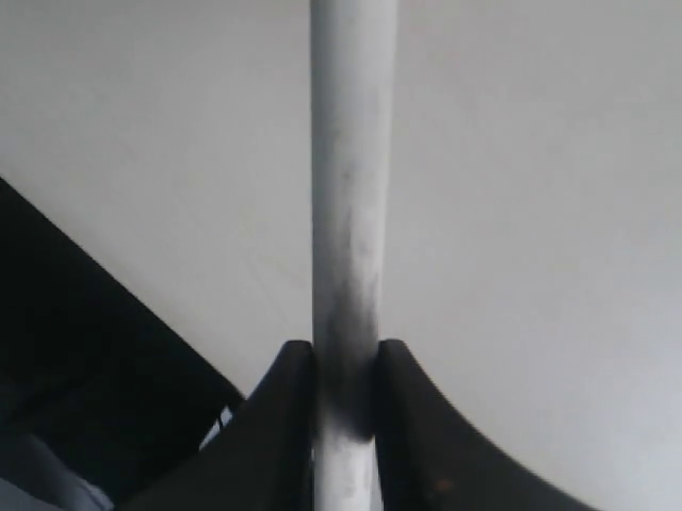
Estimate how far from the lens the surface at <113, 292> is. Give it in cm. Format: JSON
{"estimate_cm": 32.5}

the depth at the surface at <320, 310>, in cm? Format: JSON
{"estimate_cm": 10.2}

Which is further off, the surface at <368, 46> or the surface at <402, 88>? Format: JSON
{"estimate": "surface at <402, 88>"}

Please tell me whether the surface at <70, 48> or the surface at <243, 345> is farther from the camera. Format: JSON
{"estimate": "surface at <243, 345>"}

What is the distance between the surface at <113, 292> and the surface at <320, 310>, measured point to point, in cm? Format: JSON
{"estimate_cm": 26.2}

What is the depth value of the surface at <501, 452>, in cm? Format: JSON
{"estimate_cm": 7.5}

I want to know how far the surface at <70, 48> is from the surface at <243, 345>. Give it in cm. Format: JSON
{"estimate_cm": 17.6}

